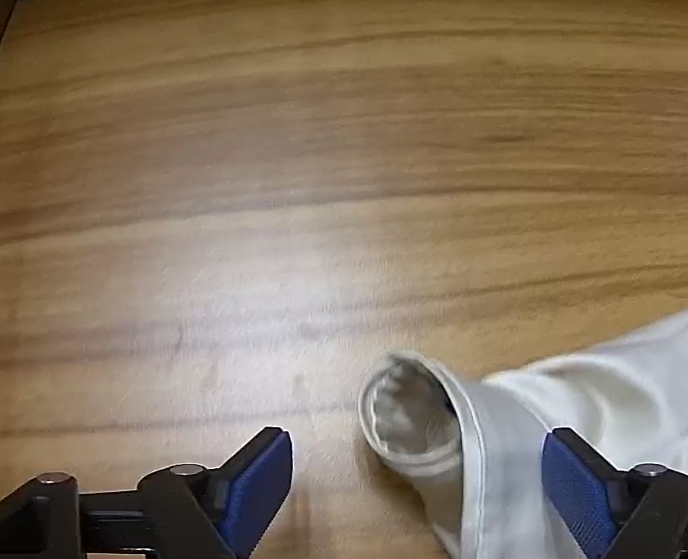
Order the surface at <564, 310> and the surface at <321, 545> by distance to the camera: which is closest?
The surface at <321, 545>
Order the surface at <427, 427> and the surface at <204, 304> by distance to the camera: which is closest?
The surface at <427, 427>
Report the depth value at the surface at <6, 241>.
About 213 mm
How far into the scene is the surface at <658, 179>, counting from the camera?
About 234 mm
